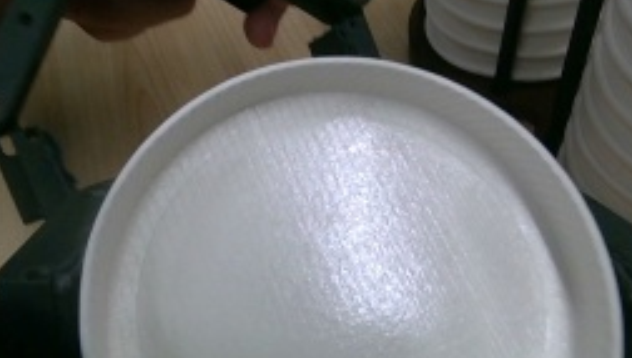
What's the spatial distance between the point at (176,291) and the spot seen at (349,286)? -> About 2.3 cm
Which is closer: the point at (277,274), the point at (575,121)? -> The point at (277,274)
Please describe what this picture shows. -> The picture shows a round white dish with a shiny surface close to the camera, with dark gripper parts around it, part of a hand above it, and stacked white items beside black bars at the upper right, over a light wooden surface.
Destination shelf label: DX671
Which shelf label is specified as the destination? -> The specified destination shelf label is DX671.
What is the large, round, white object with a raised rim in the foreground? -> It appears to be a shallow white dish or plate with a raised rim.
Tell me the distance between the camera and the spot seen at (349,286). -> About 7.4 cm
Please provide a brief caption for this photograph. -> Round white dish viewed from above
